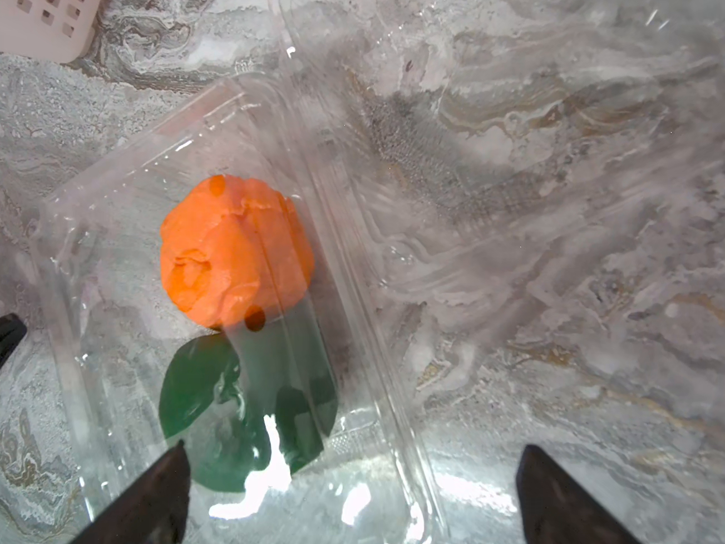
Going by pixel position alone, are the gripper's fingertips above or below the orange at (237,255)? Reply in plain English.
In the image, the gripper's fingertips are below the orange at (237,255).
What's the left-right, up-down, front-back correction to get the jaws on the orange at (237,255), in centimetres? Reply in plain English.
Expressed in the hand's own frame, the displacement to the orange at (237,255) is 4.3 cm left, 2.4 cm up and 6.5 cm forward.
